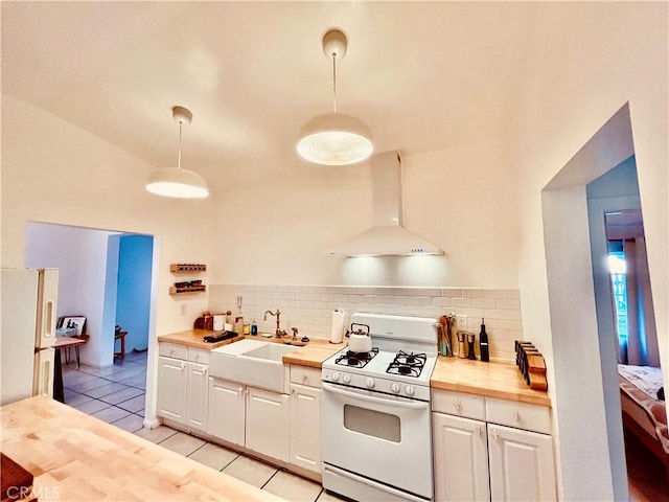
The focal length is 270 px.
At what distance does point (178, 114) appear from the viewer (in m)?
2.11

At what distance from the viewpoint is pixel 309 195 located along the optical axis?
120 inches

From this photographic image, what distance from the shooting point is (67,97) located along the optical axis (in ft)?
6.60

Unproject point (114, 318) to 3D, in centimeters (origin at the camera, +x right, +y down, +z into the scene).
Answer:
(-385, 118, 469)

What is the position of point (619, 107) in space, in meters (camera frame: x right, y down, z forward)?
(0.82, -0.41, 0.77)

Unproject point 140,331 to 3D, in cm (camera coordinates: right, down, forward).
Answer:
(-404, 167, 559)

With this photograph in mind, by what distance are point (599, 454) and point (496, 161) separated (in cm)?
201

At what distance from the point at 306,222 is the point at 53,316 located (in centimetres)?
219

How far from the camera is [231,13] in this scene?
4.51 feet

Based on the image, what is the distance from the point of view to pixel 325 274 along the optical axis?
2910 mm

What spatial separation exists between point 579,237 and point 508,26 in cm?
117

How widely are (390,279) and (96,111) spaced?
286cm

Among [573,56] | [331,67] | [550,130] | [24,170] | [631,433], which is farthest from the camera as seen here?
[631,433]

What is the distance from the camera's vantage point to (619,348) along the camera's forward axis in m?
3.64

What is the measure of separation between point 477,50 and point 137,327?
22.6ft

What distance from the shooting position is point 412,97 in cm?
189

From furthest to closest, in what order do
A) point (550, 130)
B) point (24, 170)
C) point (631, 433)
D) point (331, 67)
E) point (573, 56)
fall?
point (631, 433) → point (24, 170) → point (331, 67) → point (550, 130) → point (573, 56)

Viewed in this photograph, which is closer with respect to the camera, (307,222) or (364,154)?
(364,154)

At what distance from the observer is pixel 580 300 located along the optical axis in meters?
1.42

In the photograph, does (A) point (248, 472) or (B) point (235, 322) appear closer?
(A) point (248, 472)

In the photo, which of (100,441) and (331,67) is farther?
(331,67)

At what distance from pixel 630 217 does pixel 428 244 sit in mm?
2373

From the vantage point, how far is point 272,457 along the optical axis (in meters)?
2.28
